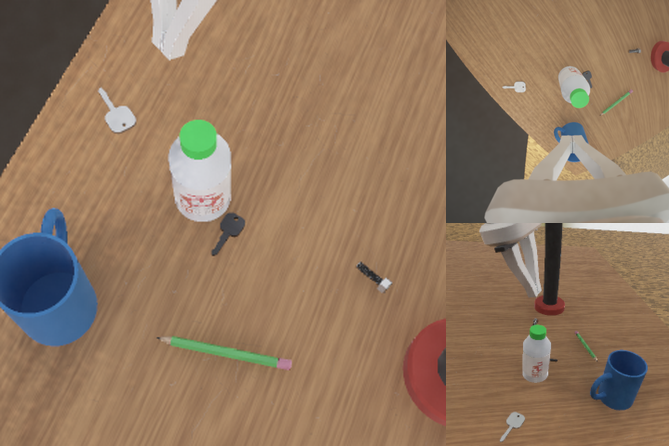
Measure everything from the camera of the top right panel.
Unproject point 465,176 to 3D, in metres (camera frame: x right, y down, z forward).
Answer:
(-0.361, 0.253, 0.402)

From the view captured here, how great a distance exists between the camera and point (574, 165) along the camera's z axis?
19.81 inches

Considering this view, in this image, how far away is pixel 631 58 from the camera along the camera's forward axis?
0.936 ft

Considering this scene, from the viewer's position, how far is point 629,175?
47 millimetres

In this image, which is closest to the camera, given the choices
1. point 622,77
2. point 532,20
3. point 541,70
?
point 532,20

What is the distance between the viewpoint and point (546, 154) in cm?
158.0

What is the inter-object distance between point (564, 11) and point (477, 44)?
201mm

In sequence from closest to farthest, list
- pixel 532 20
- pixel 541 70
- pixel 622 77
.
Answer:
1. pixel 532 20
2. pixel 541 70
3. pixel 622 77

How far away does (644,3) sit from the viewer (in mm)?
204

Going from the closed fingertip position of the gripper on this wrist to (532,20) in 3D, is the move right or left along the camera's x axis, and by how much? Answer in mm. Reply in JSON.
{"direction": "left", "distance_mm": 68}

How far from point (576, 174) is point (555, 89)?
408 mm

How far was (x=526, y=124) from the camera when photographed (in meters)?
0.374

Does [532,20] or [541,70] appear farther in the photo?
[541,70]

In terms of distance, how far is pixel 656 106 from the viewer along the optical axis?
376mm

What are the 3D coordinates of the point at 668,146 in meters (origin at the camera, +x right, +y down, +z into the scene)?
(2.042, 0.653, 1.864)

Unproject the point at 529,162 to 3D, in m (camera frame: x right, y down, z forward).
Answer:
(-0.373, 0.658, 1.652)

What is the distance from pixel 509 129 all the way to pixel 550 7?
0.769 m

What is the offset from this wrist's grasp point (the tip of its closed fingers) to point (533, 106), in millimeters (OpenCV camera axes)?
(-76, -43, 200)

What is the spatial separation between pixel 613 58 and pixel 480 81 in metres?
0.325

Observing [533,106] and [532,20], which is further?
[533,106]

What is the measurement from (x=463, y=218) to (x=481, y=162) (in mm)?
273

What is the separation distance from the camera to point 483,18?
213 millimetres

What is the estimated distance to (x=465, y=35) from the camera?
22.5 centimetres

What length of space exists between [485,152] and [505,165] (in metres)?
0.135

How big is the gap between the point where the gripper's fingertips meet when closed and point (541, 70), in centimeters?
20.0
